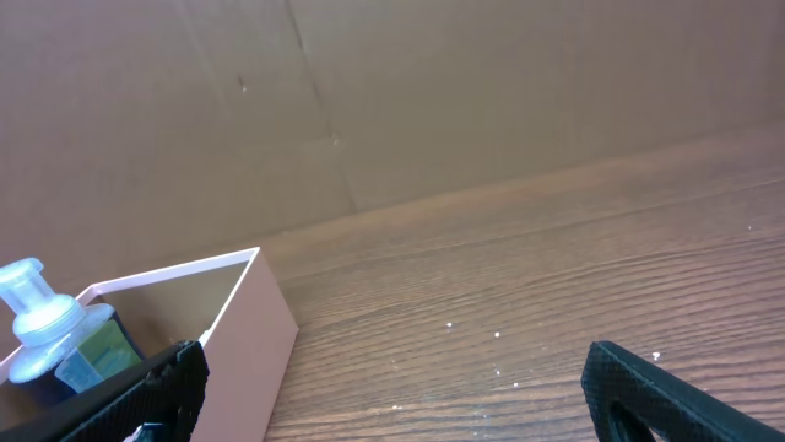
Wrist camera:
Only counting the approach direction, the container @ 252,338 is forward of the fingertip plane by 0.184 m.
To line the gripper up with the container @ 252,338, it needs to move 0.114 m left.
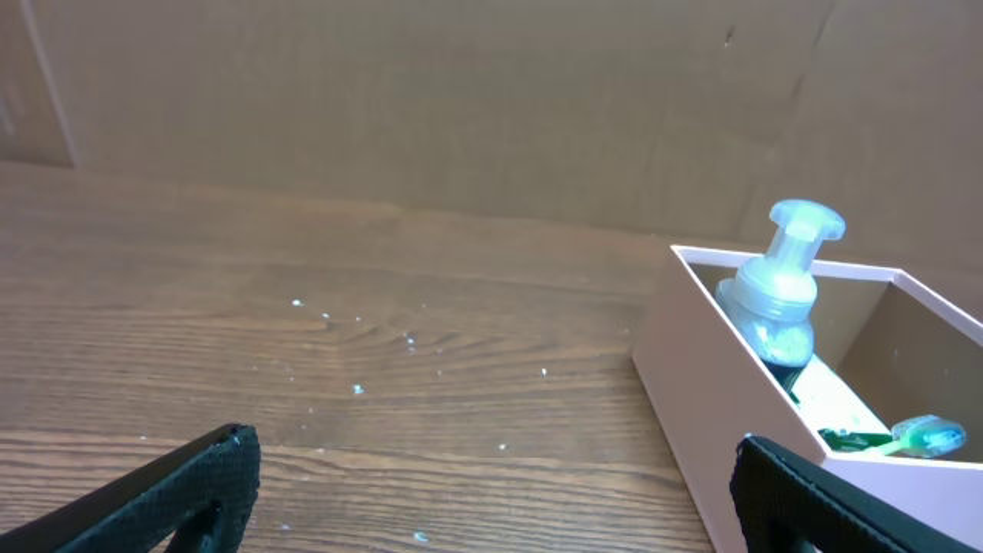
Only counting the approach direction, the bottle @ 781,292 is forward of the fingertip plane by 0.171 m.
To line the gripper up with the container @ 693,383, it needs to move 0.122 m right.
